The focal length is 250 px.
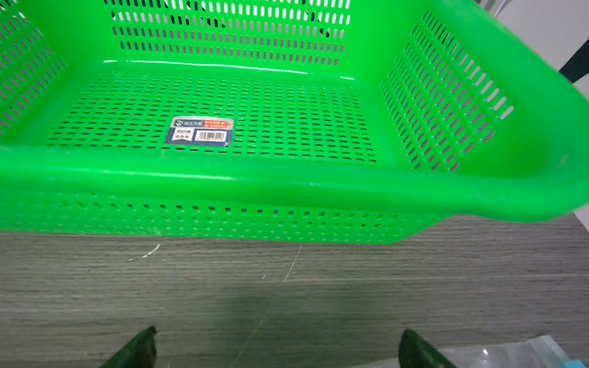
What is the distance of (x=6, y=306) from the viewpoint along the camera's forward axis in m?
0.121

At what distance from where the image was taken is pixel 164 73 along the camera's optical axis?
10.29 inches

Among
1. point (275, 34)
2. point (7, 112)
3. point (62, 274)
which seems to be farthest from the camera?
point (275, 34)

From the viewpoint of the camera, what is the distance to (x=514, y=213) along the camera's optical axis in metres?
0.088

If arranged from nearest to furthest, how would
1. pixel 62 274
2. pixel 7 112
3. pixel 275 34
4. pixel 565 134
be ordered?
1. pixel 565 134
2. pixel 62 274
3. pixel 7 112
4. pixel 275 34

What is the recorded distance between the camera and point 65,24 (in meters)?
0.226

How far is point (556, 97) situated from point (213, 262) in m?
0.188

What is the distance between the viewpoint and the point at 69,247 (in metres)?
0.144

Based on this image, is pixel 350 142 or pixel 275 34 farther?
pixel 275 34

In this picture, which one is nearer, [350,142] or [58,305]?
[58,305]

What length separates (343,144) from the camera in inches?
8.80

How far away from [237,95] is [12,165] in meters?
0.196

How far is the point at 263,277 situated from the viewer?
0.147m

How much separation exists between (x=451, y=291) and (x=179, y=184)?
16.7cm

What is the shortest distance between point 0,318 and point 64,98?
18.1cm

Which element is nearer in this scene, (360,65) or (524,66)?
(524,66)

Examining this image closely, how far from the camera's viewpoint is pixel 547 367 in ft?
0.439

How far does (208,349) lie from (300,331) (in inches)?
1.90

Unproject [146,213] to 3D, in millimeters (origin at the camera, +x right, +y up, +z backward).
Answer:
(-78, -14, -125)

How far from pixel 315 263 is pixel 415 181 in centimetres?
9.0

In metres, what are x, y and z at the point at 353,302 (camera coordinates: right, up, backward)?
(0.034, -0.065, -0.143)

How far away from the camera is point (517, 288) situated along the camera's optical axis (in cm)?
16.2

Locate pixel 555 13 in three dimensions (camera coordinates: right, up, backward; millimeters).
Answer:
(290, 176, -307)
